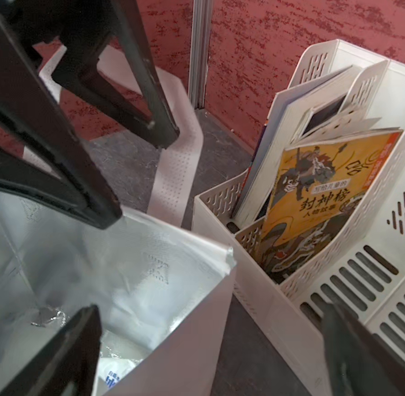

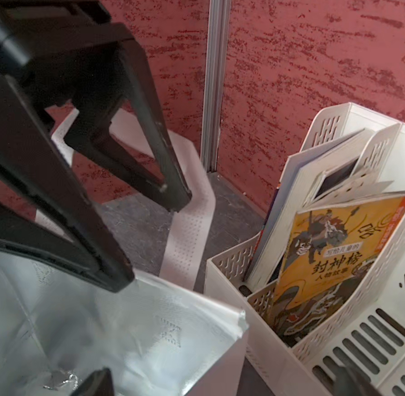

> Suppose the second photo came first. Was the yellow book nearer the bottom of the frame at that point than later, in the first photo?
yes
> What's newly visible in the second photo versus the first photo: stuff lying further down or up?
up
